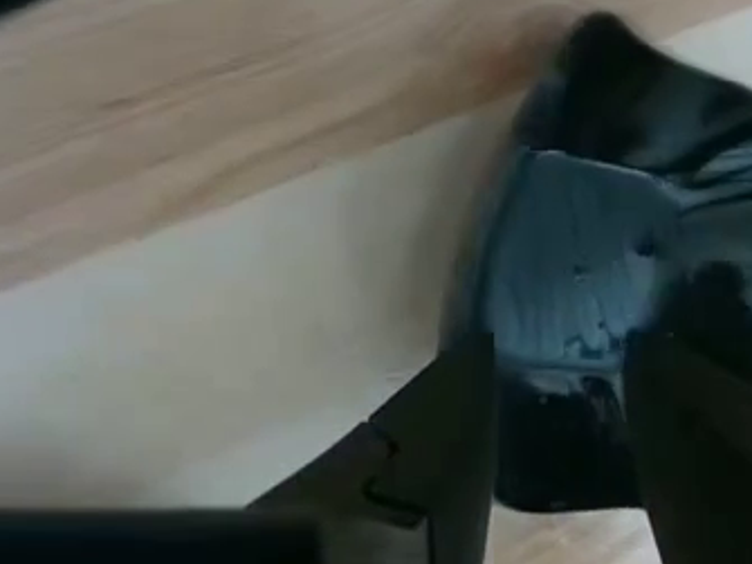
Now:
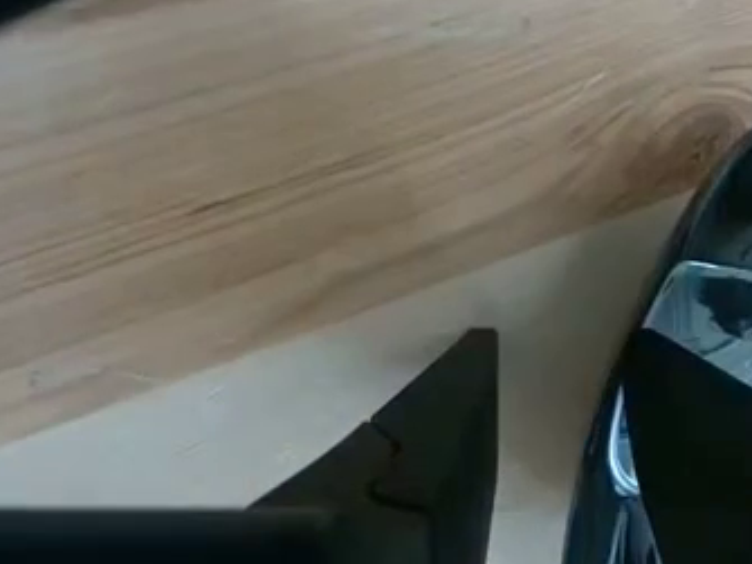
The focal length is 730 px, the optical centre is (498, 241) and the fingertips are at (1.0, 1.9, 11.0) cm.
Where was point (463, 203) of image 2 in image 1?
[335, 98]
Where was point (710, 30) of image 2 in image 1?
out of view
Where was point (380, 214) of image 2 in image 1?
[263, 108]
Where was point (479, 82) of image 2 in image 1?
out of view
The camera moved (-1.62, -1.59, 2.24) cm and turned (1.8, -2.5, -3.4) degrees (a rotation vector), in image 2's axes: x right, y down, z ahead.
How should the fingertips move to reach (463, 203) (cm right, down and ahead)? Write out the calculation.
In image 1: (335, 98)
Lens distortion: small
With the camera's turn undone = (335, 98) rotated by (-1.8, 2.5, 3.4) degrees = (377, 114)
Shift in y = 114 - 203 = -89 px
Pixels from centre = 114 - 241 = -127 px
Depth = (focal length × move down - pixels from centre × move ahead) / shift = (730 × (-1.59) - (-127) × 2.24) / (-89) = (-1160.7 - (-284.48)) / (-89) = -876.22 / (-89) = 9.8 cm
Right of the camera = (x - centre x) × depth / focal length = (463 - 498) × 9.8 / 730 = -0.5 cm
Down from the camera = (y - centre y) × depth / focal length = (203 - 241) × 9.8 / 730 = -0.5 cm
From the fingertips = (right, down, depth) - fingertips = (-0.5, -0.5, 9.8) - (1.0, 1.9, 11.0) = (-1.5, -2.4, -1.2) cm
Between the fingers? no
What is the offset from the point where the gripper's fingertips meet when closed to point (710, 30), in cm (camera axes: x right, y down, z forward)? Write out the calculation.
In image 1: out of view, so can't triangulate
Estimated depth ≈ 10.7 cm
Right of the camera = (x - centre x) × depth / focal length = (710 - 498) × 10.7 / 730 = 3.1 cm
Down from the camera = (y - centre y) × depth / focal length = (30 - 241) × 10.7 / 730 = -3.1 cm
From the fingertips = (right, down, depth) - fingertips = (3.1, -3.1, 10.7) - (1.0, 1.9, 11.0) = (2.1, -5.0, -0.3) cm
Between the fingers? no
